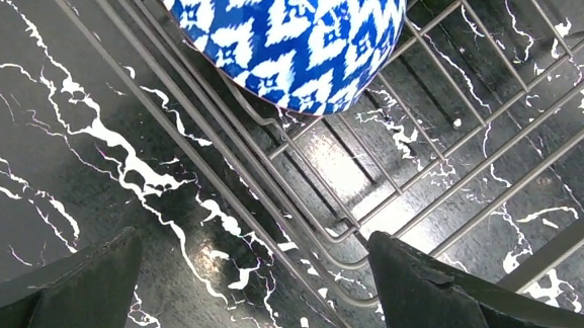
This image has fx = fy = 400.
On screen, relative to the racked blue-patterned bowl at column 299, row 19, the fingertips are lower.
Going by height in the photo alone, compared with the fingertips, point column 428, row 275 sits lower.
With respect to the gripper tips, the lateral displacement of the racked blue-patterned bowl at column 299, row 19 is 1.4 cm right.
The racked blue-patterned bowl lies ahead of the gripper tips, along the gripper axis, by 4.2 cm.
